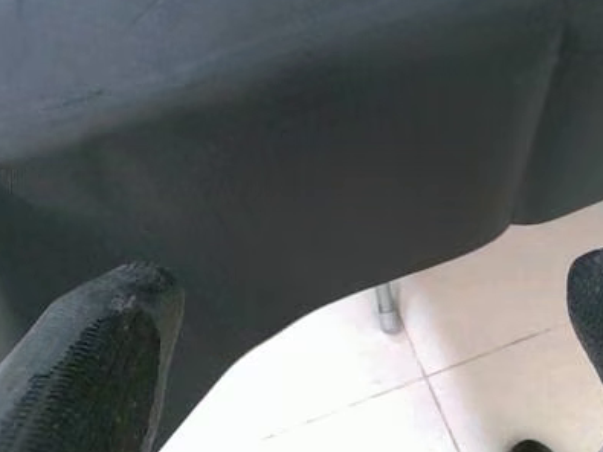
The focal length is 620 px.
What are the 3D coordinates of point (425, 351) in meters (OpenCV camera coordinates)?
(0.179, 0.182, 0.887)

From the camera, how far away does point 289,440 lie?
85.7 centimetres

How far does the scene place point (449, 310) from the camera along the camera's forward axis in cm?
91.3

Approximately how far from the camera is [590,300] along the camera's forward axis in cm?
9.0

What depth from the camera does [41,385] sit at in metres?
0.067

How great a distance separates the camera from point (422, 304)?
0.923 m

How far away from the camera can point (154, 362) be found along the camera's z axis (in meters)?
0.087

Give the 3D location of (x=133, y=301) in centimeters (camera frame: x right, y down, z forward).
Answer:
(-2.2, 1.0, 8.3)

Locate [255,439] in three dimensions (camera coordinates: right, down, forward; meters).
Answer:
(-0.063, 0.295, 0.865)

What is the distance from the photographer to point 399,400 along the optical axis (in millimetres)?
860

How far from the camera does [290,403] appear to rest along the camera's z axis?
2.900 ft

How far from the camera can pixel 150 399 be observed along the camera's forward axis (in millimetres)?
85
